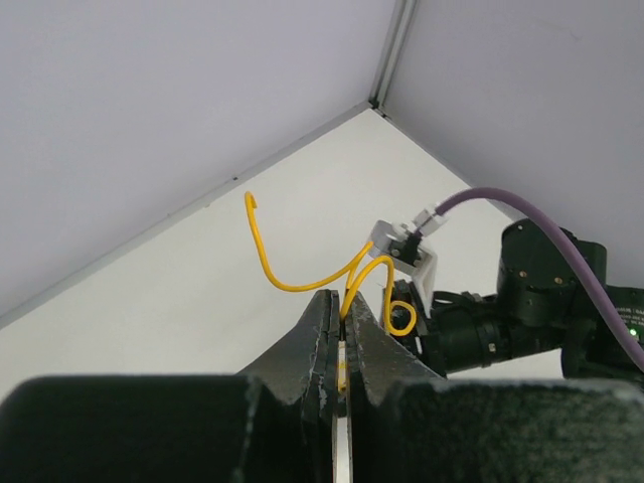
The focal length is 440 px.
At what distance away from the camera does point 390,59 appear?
0.849 metres

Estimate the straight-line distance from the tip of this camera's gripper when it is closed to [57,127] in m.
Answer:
0.459

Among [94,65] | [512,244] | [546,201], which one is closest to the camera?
[512,244]

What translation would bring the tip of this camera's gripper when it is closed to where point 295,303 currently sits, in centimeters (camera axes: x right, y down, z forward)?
(-4.7, 7.1, 49.8)

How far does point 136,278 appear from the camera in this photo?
64.2 centimetres

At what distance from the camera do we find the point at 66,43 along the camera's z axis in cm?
42.3

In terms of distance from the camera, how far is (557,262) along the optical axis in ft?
0.961

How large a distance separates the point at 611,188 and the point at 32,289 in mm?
877

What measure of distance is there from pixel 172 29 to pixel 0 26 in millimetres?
162

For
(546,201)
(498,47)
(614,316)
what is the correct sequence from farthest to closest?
(546,201) → (498,47) → (614,316)

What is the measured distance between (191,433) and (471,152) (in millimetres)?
881

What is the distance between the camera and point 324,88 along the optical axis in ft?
2.565

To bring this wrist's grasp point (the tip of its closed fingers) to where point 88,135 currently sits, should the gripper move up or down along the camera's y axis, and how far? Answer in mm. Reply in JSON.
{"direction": "up", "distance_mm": 142}

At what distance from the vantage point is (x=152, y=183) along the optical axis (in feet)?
2.088

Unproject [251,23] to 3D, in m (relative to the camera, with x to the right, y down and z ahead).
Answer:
(-0.090, -0.279, 0.563)

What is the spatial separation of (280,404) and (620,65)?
2.371 ft

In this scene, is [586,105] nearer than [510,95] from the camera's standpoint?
Yes

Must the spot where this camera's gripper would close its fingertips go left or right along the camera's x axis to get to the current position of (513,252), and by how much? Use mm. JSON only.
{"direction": "right", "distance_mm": 130}

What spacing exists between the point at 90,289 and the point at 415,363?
0.645 metres

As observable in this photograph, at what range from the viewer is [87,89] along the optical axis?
469 mm

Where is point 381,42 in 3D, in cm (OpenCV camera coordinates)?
(11.5, -37.5, 81.7)

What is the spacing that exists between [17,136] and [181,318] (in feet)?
0.957

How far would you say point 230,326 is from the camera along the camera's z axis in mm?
617

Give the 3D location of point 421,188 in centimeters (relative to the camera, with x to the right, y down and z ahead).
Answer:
(18.6, -9.7, 79.9)

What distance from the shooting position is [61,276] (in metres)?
0.629

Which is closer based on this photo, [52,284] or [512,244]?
[512,244]

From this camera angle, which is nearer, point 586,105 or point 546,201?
point 586,105
